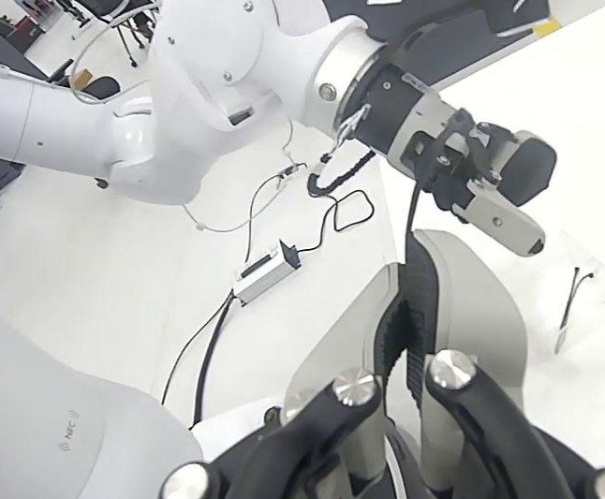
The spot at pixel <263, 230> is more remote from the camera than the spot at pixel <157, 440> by 62 in.
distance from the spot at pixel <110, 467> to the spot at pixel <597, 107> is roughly 28 in
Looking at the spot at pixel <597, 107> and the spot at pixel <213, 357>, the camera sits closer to the spot at pixel <597, 107>.
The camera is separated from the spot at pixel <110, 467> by 19 in.
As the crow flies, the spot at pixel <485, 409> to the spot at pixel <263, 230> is 81 in.
